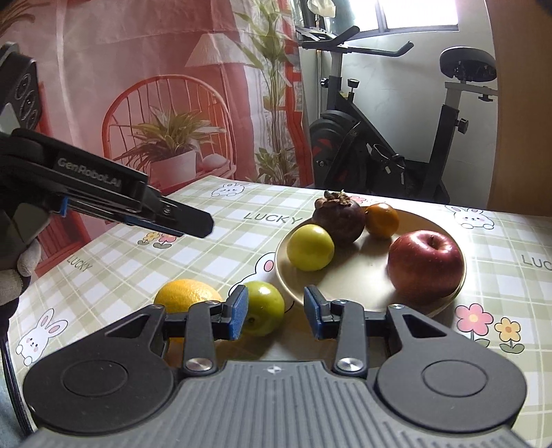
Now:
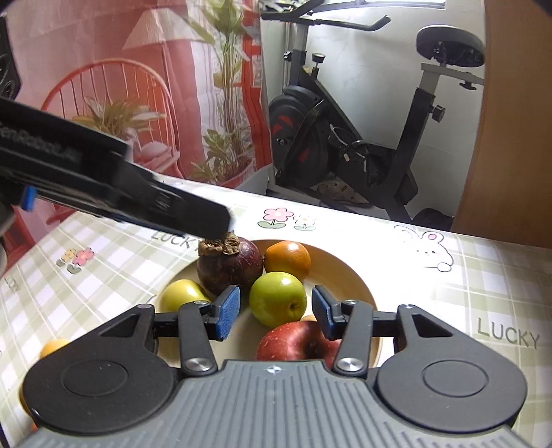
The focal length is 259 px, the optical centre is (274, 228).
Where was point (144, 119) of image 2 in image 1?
[205, 132]
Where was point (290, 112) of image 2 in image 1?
[329, 134]
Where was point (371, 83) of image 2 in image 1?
[400, 106]
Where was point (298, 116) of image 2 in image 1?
[337, 138]
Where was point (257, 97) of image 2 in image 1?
[299, 121]
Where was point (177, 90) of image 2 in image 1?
[234, 108]
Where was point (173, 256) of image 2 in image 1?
[272, 229]
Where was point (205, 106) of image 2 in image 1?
[257, 126]
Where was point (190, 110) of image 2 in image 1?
[246, 128]
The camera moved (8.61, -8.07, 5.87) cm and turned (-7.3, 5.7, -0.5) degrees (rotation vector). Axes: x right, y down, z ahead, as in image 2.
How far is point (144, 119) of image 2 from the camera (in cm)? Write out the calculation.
Match in image 1: (205, 132)
Lens distortion: too large to triangulate
Depth by eye: about 60.6 cm
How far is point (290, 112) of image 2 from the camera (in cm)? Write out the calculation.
Match in image 1: (329, 134)
Lens distortion: too large to triangulate
Depth by eye: about 108.6 cm
